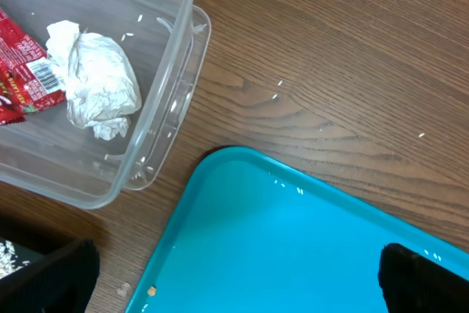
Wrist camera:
Question: Tell me how long the napkin ball is, end to end. I need it in millimetres. A rough figure will do. Digits only.
Answer: 102

Question: What's the z-distance of the red wrapper from the camera (millimetres)? A rough figure will do. Digits only.
Answer: 231

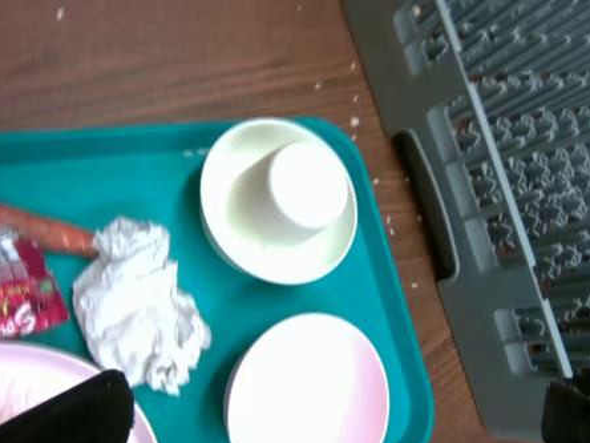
Question: Tell me how long the white napkin ball is, end to end. I need it in millimetres. A rough figure will do. Digits only.
Answer: 108

Question: What's the z-distance of the small white cup from the camera (millimetres)? A rough figure will do. Digits only.
Answer: 273

